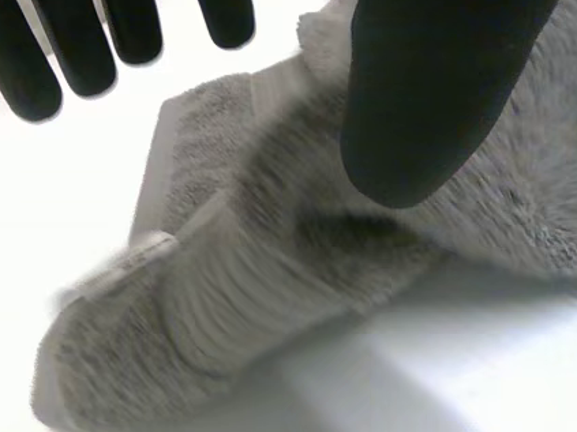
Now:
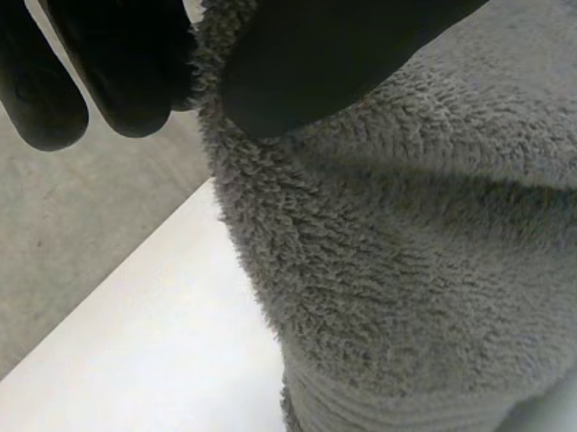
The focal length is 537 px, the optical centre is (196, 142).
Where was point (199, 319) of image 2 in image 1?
[51, 139]
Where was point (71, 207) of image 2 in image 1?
out of view
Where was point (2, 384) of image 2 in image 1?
out of view
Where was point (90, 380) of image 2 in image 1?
out of view
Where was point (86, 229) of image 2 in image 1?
out of view
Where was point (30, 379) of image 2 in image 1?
out of view
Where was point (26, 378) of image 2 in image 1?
out of view
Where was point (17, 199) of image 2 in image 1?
out of view
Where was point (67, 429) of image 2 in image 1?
out of view
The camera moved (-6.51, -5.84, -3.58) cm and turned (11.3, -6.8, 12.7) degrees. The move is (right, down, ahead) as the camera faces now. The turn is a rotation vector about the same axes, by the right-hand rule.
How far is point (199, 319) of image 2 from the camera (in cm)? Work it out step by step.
Same point in image 1: (51, 139)
Lens distortion: small
With the camera's turn undone = (51, 139) rotated by (-11.3, 6.8, -12.7) degrees = (129, 269)
Parallax in x = 129 - 199 = -70 px
Pixels from centre = 129 - 196 = -67 px
Depth = (focal length · move right - pixels from centre · move ahead) / parallax = (537 · (-6.51) - (-67) · (-3.58)) / (-70) = (-3495.87 - 239.86) / (-70) = -3735.73 / (-70) = 53.4 cm
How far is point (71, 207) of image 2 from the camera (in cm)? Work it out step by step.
Same point in image 1: out of view, so can't triangulate
Estimated depth ≈ 74.6 cm
